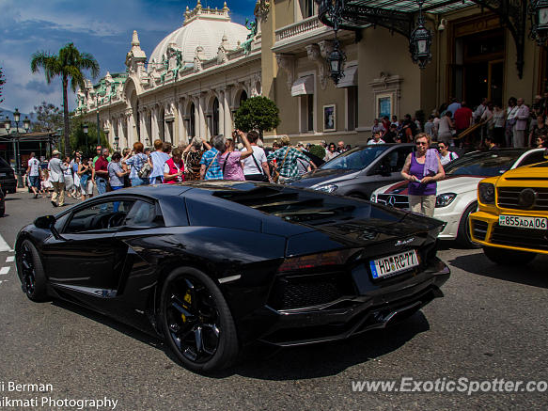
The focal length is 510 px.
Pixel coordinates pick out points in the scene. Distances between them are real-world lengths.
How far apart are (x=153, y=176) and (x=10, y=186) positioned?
612 inches

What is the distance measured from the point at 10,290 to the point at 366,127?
1715 centimetres

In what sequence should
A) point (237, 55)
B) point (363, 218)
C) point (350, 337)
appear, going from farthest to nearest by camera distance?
1. point (237, 55)
2. point (363, 218)
3. point (350, 337)

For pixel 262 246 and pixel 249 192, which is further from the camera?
pixel 249 192

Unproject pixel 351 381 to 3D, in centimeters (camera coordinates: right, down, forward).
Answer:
(48, 110, 319)

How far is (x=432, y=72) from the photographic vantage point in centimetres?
1877

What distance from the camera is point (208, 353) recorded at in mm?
3330

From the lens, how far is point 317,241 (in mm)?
3110

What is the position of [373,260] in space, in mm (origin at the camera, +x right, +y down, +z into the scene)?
(632, 346, 3237)

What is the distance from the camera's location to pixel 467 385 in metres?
3.09

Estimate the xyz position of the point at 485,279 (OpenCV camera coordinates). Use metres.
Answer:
(2.35, 0.83, 5.67)

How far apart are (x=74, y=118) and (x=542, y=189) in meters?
79.4

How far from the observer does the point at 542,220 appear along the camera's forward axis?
5.14 m

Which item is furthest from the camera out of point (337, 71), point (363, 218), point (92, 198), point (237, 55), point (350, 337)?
point (237, 55)

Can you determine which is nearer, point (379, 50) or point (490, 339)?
point (490, 339)

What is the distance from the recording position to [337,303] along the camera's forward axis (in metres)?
3.04

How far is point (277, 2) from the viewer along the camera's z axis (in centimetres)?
2722

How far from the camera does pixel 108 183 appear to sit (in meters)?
13.3

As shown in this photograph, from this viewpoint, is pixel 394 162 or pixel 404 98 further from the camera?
pixel 404 98

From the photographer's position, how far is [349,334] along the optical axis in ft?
10.0

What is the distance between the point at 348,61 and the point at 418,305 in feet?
69.9

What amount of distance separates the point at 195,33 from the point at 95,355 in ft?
231

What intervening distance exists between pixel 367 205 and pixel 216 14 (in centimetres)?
7820
